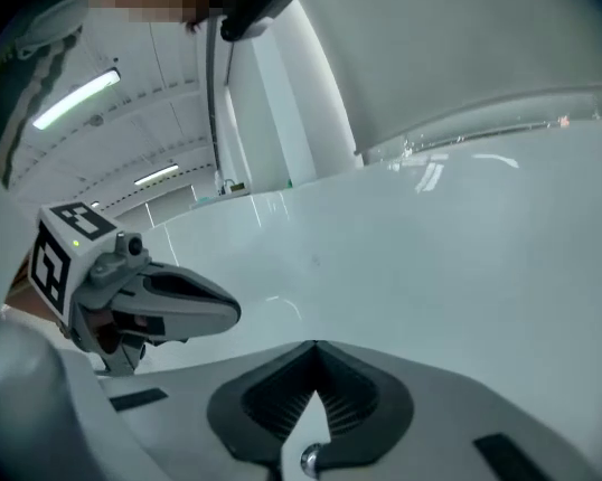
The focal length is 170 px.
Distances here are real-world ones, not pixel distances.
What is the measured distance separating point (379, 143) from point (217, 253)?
0.86 m

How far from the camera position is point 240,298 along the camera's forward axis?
783 mm

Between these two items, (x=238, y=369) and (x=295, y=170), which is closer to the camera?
(x=238, y=369)

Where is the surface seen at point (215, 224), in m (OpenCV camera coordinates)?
(-0.451, -0.089, 0.859)

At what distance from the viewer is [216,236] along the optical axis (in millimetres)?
860

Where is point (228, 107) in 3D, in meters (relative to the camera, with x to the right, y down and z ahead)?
(-0.913, -1.622, 1.757)

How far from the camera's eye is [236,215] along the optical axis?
86.4 centimetres

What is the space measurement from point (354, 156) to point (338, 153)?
2.53 inches

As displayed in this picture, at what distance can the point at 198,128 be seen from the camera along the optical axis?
8.785 ft

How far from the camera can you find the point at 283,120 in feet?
1.75

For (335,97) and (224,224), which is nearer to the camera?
(335,97)

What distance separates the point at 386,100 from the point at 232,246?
0.87m

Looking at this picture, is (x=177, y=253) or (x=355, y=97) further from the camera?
(x=177, y=253)

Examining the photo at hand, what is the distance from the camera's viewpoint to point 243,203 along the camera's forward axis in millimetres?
868

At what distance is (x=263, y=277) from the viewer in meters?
0.80

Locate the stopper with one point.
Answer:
[310,459]

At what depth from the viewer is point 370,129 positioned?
43.3 centimetres

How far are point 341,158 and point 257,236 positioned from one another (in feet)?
1.75
